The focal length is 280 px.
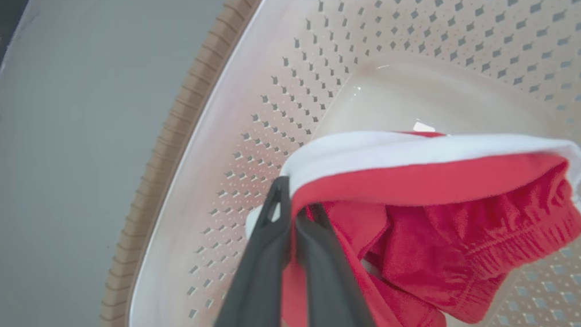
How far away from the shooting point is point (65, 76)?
0.41 meters

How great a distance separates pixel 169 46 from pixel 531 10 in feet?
1.23

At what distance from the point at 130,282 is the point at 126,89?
312 millimetres

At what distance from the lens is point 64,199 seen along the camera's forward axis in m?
0.40

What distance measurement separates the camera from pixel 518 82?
0.19m

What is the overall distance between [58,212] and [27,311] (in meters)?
0.17

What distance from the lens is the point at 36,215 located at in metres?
0.41

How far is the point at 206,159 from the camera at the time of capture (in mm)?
180

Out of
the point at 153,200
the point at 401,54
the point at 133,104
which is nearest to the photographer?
the point at 153,200

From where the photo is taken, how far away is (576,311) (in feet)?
0.46

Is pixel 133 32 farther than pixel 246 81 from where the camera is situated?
Yes

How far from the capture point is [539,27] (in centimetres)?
14.7

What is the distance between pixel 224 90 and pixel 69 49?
1.327 ft

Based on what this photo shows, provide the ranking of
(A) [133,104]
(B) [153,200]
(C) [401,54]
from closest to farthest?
(B) [153,200] → (C) [401,54] → (A) [133,104]

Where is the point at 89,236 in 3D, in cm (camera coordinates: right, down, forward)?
(-27.7, 10.1, 38.5)

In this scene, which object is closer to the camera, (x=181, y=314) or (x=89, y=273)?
(x=181, y=314)

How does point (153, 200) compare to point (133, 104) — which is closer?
point (153, 200)

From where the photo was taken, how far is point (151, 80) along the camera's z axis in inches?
14.78

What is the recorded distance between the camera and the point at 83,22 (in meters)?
0.41

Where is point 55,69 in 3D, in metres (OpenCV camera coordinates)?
(-0.356, -0.142, 0.421)

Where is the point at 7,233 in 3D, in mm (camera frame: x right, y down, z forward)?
(-443, 110, 427)

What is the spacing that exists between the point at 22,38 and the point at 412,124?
60.2 cm

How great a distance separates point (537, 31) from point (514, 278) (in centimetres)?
16.5
